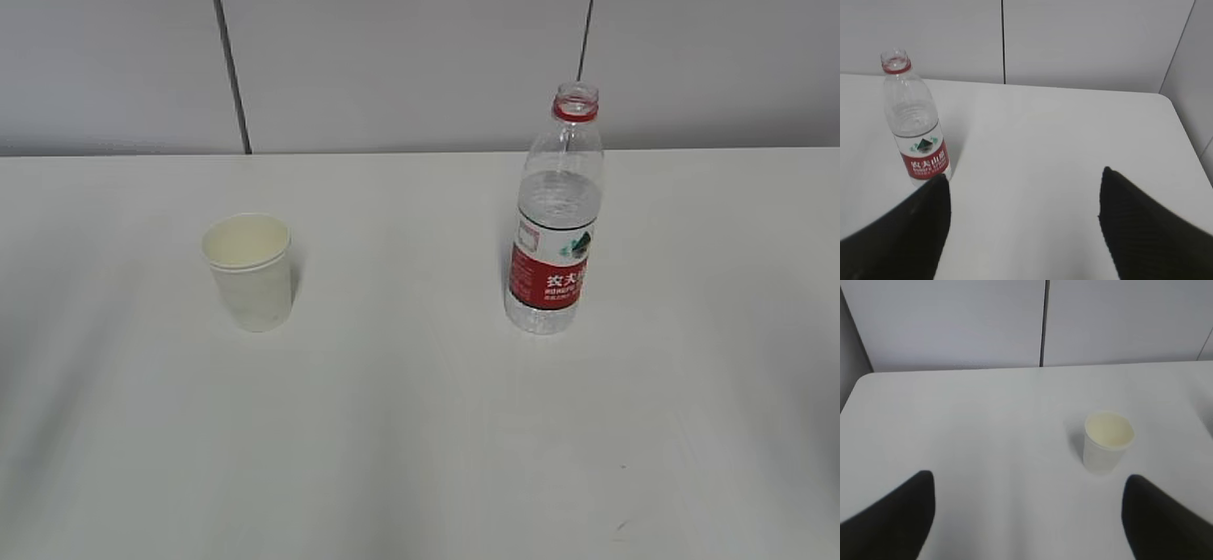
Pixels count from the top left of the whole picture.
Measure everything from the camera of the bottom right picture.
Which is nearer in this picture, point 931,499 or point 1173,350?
point 931,499

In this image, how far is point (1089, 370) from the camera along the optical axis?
0.664 metres

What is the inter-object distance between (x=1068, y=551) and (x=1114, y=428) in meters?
0.194

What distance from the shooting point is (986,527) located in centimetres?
39.8

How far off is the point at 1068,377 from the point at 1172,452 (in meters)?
0.260

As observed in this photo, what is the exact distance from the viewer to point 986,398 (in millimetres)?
588

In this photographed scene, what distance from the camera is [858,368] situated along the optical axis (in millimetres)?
661

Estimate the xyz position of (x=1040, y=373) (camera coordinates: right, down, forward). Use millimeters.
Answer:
(31, -84, 654)

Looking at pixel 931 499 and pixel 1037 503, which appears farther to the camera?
pixel 1037 503

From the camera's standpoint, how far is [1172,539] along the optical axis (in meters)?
0.085

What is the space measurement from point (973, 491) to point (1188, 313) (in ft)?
1.910

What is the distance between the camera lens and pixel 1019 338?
0.628 m

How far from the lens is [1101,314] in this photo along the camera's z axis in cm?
60.8

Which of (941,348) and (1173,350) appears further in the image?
(1173,350)

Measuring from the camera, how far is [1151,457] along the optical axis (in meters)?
0.487

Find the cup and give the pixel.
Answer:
(1107,441)

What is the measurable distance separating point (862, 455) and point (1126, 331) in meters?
0.580

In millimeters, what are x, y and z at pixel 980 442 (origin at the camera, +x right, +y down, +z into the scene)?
(-82, 57, 505)
